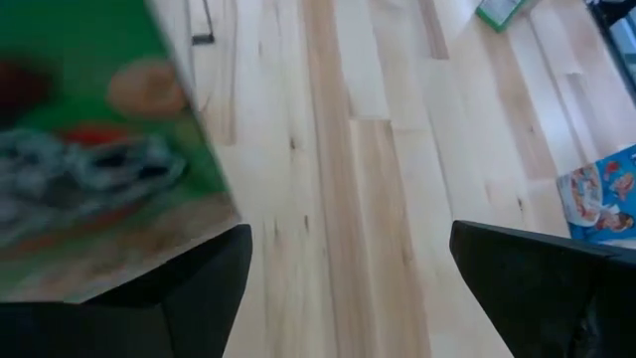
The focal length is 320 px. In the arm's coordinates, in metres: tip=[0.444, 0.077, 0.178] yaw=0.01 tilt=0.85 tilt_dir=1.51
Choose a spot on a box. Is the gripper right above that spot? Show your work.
Box: pixel (597, 192)
Going straight down, the gripper lands at: (317, 307)
Gap right in the picture: about 0.255 m
Gap up in the picture: about 0.097 m
Picture right, in the arm's axes = (cos(yaw), sin(yaw)) = (cos(0.01), sin(0.01)) = (1.000, 0.010)
Picture up, in the arm's axes = (-sin(yaw), cos(yaw)) = (-0.010, 1.000)
Move = gap right * picture right + gap up * picture up = 0.255 * (1.000, 0.010) + 0.097 * (-0.010, 1.000) = (0.254, 0.100) m
New position = tip + move = (0.444, 0.077) + (0.254, 0.100) = (0.698, 0.177) m
Distance to move = sqrt(0.254^2 + 0.100^2) = 0.273 m
Lined up (within 0.02 m)? 0.273 >= 0.02, so no
